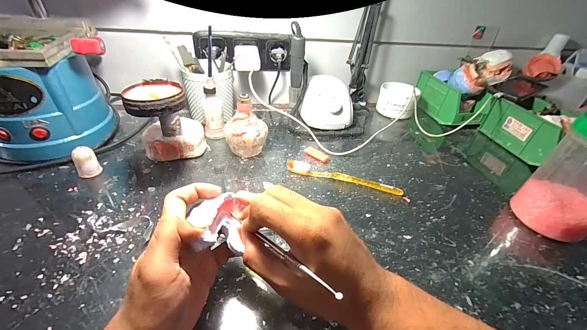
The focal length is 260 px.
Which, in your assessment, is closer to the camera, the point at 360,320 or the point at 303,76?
the point at 360,320

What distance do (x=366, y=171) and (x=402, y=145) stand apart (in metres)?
0.137

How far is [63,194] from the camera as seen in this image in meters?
0.366

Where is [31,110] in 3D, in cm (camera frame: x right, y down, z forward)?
(-37.0, -7.7, 36.9)

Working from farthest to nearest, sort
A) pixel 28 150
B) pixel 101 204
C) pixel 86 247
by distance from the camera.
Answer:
pixel 28 150 → pixel 101 204 → pixel 86 247

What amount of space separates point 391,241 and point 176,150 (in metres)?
0.358

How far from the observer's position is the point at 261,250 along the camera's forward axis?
20.9 cm

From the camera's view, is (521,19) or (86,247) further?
(521,19)

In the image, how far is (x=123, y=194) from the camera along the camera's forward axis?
14.73 inches

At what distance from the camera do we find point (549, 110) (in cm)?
53.5

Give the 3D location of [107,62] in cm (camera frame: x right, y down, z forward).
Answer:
(-38.9, -21.5, 54.7)

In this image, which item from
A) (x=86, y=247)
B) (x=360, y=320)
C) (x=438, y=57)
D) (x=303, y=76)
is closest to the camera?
(x=360, y=320)

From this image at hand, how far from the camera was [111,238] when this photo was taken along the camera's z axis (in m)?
0.315

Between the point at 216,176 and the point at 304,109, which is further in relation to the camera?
the point at 304,109

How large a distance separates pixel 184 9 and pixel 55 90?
1.016ft

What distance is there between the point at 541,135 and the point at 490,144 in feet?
0.327

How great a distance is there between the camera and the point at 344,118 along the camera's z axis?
0.553 m

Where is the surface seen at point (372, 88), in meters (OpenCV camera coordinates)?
(0.215, -0.206, 0.709)

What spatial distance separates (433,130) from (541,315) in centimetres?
43.4

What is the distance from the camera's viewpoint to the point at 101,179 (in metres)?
0.401

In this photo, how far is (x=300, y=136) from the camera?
0.537 m

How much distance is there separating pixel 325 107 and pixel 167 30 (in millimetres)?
370

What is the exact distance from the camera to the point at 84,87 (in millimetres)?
420
